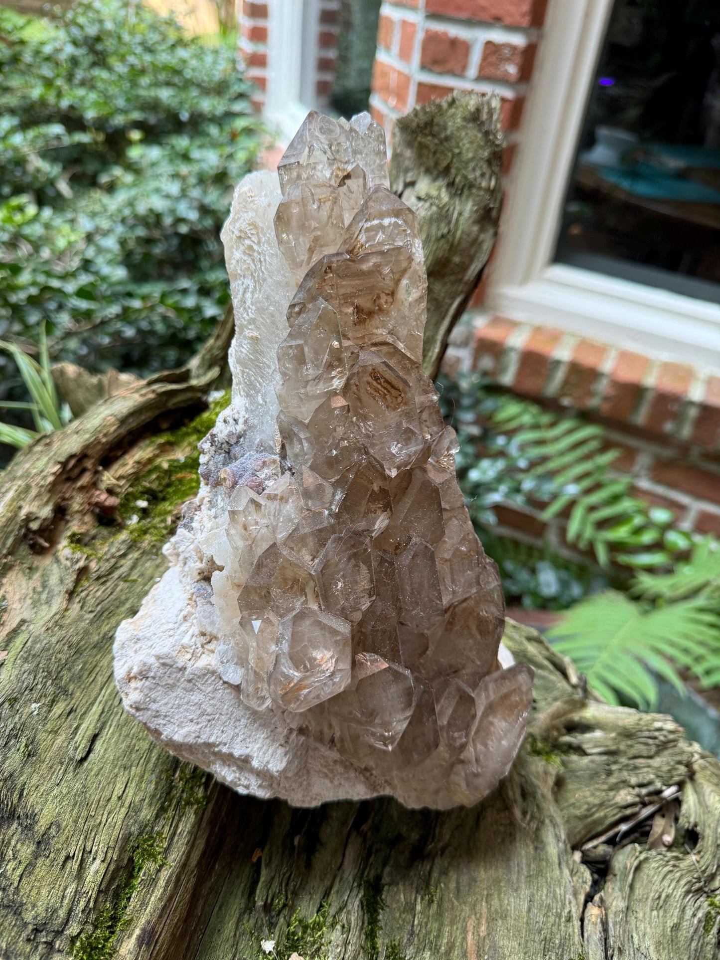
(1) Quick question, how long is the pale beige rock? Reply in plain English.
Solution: Approximately 21.0 centimetres.
